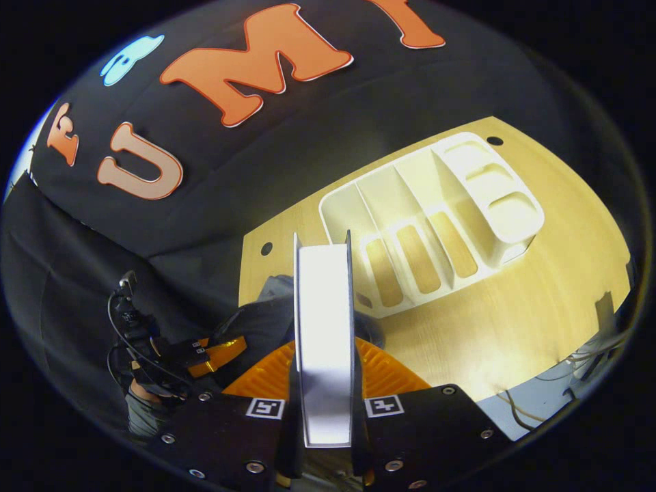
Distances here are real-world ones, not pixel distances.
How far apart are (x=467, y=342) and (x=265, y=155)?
0.682m

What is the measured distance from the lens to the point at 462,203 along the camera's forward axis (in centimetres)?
34.7

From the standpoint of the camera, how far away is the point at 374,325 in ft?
1.317

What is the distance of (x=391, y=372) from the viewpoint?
3.53 inches

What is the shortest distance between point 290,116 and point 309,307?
50.9 cm

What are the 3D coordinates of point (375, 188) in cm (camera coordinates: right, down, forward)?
(9.3, -12.6, 40.6)

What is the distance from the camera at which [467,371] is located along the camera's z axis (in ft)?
0.874

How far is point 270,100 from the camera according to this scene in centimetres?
37.9

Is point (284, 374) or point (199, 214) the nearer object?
point (284, 374)

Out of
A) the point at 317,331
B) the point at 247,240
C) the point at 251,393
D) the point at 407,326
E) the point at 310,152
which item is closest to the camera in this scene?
the point at 251,393

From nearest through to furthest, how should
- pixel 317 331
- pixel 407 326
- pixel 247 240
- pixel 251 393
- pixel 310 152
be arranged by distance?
pixel 251 393, pixel 317 331, pixel 407 326, pixel 310 152, pixel 247 240

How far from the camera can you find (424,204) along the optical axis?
1.487 feet

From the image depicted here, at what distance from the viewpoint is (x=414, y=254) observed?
0.447 metres

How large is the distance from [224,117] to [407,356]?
701 millimetres

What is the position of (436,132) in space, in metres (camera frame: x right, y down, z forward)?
(0.356, -0.420, 0.558)

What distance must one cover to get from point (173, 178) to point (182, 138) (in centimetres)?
15.8

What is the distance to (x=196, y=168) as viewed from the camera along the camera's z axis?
50.2 centimetres

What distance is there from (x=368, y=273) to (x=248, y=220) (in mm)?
542

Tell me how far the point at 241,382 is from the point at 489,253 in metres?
0.418

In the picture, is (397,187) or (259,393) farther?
(397,187)

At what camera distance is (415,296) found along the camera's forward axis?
40.2cm

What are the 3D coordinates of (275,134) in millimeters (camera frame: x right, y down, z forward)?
(-132, -324, 482)

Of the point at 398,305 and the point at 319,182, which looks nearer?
the point at 398,305
